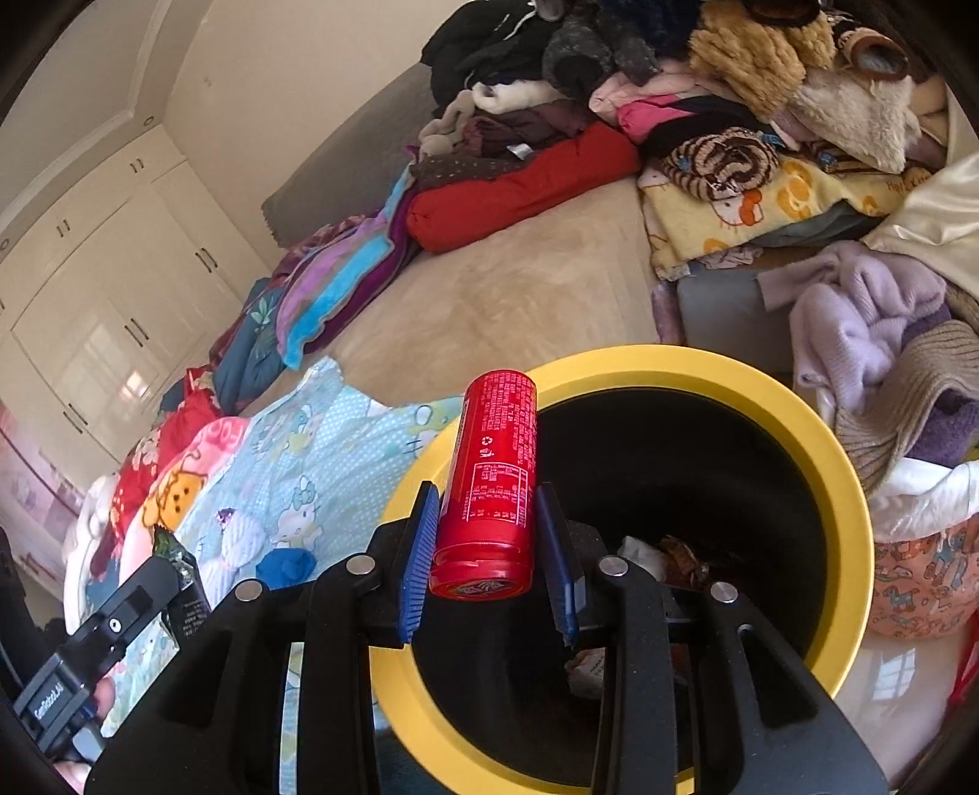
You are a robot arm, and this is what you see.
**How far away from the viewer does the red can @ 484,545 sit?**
approximately 0.102 meters

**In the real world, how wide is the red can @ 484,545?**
approximately 0.028 meters

